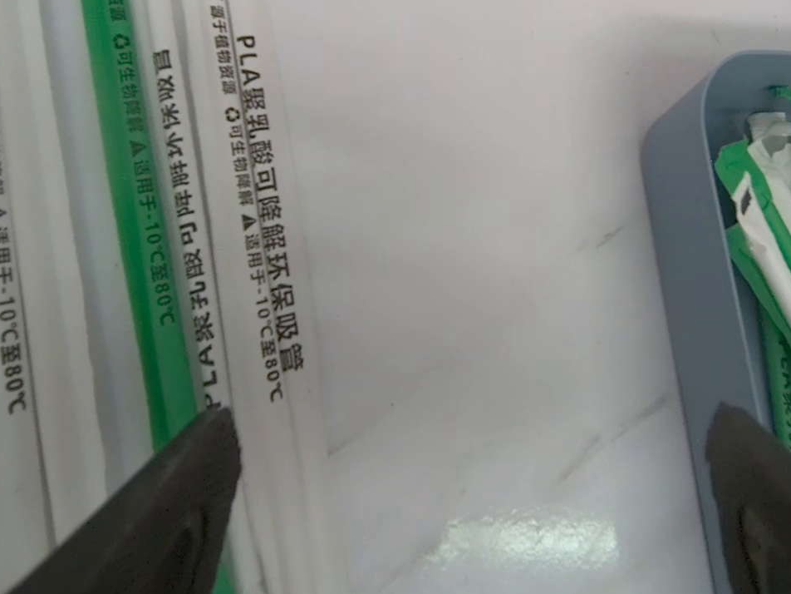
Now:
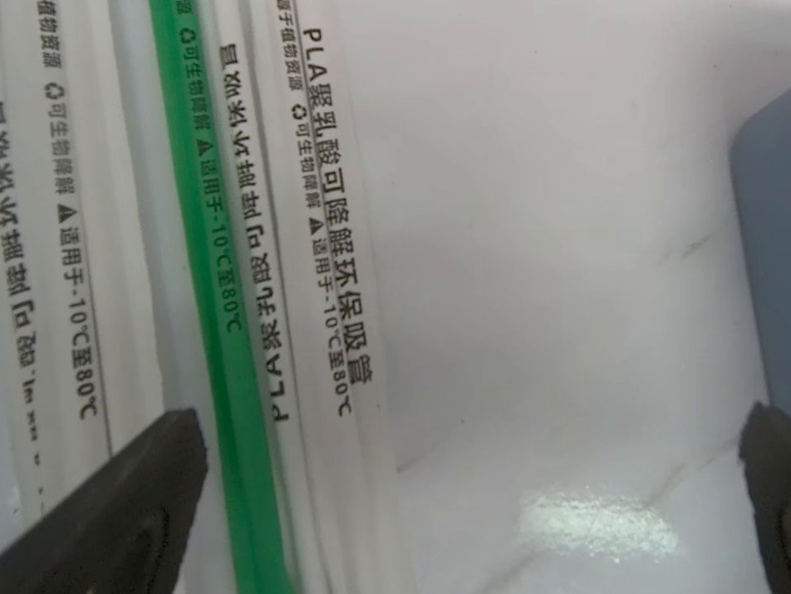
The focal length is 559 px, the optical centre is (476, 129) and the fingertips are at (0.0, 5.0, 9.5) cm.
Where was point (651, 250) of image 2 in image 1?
[569, 241]
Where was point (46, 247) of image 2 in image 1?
out of view
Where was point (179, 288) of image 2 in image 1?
[111, 284]
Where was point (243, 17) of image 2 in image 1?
[176, 24]
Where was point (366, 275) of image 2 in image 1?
[298, 268]
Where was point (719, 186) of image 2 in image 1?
[632, 181]
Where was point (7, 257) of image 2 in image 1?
out of view
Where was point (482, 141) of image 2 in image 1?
[410, 142]
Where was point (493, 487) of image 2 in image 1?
[420, 465]
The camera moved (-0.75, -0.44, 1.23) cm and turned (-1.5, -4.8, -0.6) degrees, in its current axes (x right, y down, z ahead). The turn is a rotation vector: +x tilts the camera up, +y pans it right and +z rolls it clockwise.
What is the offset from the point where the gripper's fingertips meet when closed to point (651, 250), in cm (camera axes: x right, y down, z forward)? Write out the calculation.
In image 1: (569, 241)
Lens distortion: small
Without the rotation = (569, 241) rotated by (1.5, 4.8, 0.6) degrees = (616, 229)
Disparity in x = 616 − 651 = -35 px
Pixels from centre = 616 − 476 = 140 px
Depth = (focal length × move right − pixels from centre × move ahead) ÷ disparity = (559 × (-0.75) − 140 × 1.23) ÷ (-35) = (-419.25 − 172.2) ÷ (-35) = -591.45 ÷ (-35) = 16.9 cm
Right of the camera ≈ 5.3 cm
Down from the camera ≈ 3.4 cm
Offset = (right, down, depth) − fingertips = (5.3, 3.4, 16.9) − (0.0, 5.0, 9.5) = (5.3, -1.6, 7.4) cm
Would the fingertips close on that exact spot? no
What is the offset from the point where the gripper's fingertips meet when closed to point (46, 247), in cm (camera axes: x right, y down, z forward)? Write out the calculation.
In image 1: out of view, so can't triangulate
Depth by eye ≈ 13.4 cm
Right of the camera ≈ -10.3 cm
Down from the camera ≈ 2.6 cm
Offset = (right, down, depth) − fingertips = (-10.3, 2.6, 13.4) − (0.0, 5.0, 9.5) = (-10.3, -2.4, 3.9) cm
Would the fingertips close on that exact spot? no
